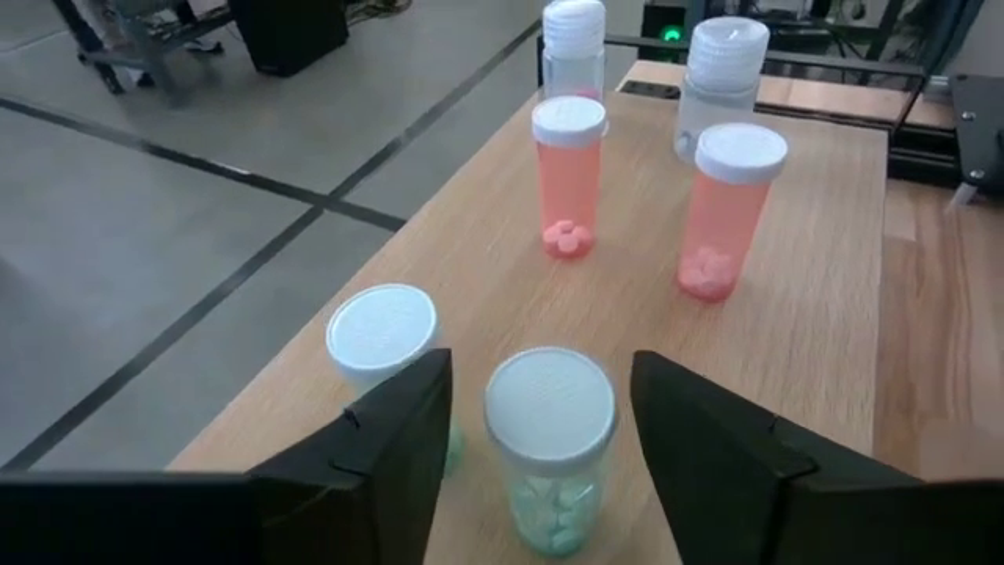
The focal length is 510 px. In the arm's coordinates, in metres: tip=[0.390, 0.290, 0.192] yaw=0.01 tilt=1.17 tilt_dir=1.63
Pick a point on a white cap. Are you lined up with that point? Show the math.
White cap: at (549, 393)
Going straight down, the gripper lands at: (552, 375)
Error right in the picture ≈ -0.001 m
Error up in the picture ≈ -0.008 m
Picture right, in the arm's axes = (cos(yaw), sin(yaw)) = (cos(0.01), sin(0.01)) = (1.000, 0.010)
Picture up, in the arm's axes = (-sin(yaw), cos(yaw)) = (-0.010, 1.000)
Move = error right × picture right + error up × picture up = -0.001 × (1.000, 0.010) + (-0.008) × (-0.010, 1.000) = (-0.001, -0.008) m
Target = tip + move = (0.390, 0.290) + (-0.001, -0.008) = (0.389, 0.282) m
Length of the move = √((-0.001)² + (-0.008)²) = 0.008 m
Lined up (within 0.02 m)? 0.008 < 0.02, so yes
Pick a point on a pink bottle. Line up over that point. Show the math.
Pink bottle: at (741, 149)
Going straight down, the gripper lands at: (552, 375)
Error right in the picture ≈ 0.065 m
Error up in the picture ≈ 0.077 m
Picture right, in the arm's axes = (cos(yaw), sin(yaw)) = (cos(0.01), sin(0.01)) = (1.000, 0.010)
Picture up, in the arm's axes = (-sin(yaw), cos(yaw)) = (-0.010, 1.000)
Move = error right × picture right + error up × picture up = 0.065 × (1.000, 0.010) + 0.077 × (-0.010, 1.000) = (0.064, 0.078) m
Target = tip + move = (0.390, 0.290) + (0.064, 0.078) = (0.454, 0.368) m
Length of the move = √(0.064² + 0.078²) = 0.101 m
Lined up to begin with (within 0.02 m)? 0.101 ≥ 0.02, so no
